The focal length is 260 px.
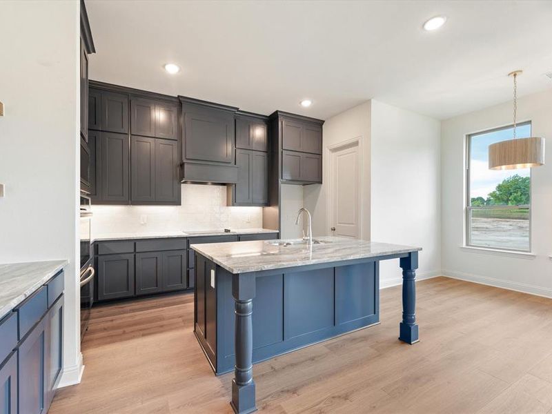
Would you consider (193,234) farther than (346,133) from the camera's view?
No

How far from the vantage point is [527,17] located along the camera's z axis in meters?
2.37

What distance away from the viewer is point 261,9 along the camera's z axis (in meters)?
2.19

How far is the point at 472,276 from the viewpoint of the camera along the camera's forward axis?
4647 mm

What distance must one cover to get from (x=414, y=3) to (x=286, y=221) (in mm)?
3793

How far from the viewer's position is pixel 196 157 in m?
3.96

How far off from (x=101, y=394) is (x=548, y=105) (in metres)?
6.07

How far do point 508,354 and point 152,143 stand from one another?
4655 millimetres

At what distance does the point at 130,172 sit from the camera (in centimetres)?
359

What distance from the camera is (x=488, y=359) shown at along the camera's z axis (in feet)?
7.39

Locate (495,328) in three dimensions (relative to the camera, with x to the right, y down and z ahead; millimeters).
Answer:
(2325, 1286, 2853)

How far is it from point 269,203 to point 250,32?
2.82m

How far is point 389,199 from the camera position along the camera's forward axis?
14.0 feet

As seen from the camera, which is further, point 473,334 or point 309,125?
point 309,125

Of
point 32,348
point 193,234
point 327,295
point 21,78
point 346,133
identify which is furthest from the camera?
point 346,133

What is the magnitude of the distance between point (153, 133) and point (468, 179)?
539 cm

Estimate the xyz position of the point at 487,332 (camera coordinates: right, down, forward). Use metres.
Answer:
(2.15, 1.29, 2.74)

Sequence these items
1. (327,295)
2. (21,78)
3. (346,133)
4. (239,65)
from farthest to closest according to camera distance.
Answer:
(346,133) → (239,65) → (327,295) → (21,78)

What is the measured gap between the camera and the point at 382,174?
13.7 ft

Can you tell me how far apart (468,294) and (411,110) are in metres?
3.07

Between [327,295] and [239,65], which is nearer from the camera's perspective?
[327,295]

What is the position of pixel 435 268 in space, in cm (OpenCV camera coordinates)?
(298, 116, 501)

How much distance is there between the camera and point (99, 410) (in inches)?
61.5
